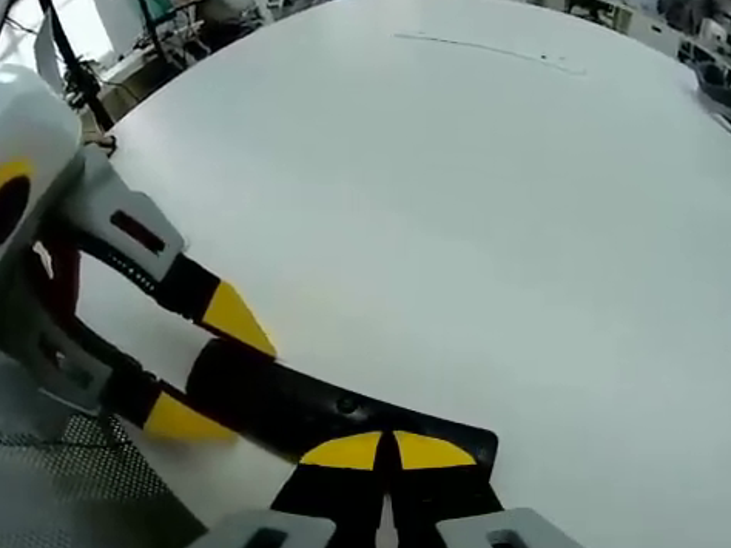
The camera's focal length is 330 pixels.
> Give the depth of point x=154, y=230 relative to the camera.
11.2cm
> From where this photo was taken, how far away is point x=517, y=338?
15.1cm
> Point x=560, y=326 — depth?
15.0cm
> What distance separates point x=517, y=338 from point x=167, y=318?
21.4cm
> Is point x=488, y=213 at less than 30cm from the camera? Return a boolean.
True
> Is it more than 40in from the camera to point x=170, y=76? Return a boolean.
True
